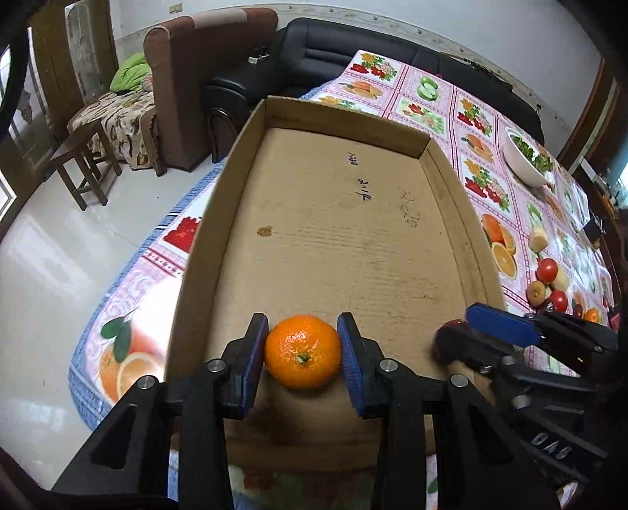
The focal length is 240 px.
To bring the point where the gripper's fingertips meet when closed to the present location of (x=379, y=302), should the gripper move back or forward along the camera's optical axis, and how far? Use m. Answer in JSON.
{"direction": "forward", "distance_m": 0.025}

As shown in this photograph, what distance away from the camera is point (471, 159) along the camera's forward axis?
0.980 ft

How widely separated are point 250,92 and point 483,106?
1.01m

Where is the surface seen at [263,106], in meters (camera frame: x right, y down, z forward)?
(-0.041, -0.161, 0.220)

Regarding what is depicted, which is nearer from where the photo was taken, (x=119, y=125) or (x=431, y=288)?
(x=431, y=288)

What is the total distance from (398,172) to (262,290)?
193 millimetres

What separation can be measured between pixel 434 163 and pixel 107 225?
5.119 ft

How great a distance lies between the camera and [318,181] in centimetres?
20.8

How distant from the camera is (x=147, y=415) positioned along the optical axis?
5.0cm

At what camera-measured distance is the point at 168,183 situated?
1.26m

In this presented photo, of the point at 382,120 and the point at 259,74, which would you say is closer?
the point at 382,120

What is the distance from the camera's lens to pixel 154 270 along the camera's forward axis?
149 millimetres

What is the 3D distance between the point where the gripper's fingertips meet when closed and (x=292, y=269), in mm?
40

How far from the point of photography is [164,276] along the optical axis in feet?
0.49

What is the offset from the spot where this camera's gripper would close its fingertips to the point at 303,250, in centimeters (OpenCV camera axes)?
(0.1, -3.9, 3.9)

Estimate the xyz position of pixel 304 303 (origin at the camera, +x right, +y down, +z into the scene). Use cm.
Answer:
(0.1, 2.9, 14.9)

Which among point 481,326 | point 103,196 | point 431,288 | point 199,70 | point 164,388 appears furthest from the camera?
point 103,196

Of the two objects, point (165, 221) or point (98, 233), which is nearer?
point (165, 221)

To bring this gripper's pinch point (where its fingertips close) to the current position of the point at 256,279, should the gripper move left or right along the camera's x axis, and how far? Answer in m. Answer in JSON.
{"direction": "left", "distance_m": 0.029}

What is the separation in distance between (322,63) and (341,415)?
1.58 metres

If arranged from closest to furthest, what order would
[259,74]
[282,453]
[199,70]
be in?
[282,453]
[199,70]
[259,74]

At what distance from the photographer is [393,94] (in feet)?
1.21

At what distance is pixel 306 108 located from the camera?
0.755 feet

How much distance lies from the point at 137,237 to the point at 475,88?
2.09 metres

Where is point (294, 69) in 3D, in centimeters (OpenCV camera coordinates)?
(-4.4, -113.0, 113.7)

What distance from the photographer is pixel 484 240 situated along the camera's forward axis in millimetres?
160

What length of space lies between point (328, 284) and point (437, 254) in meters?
0.11
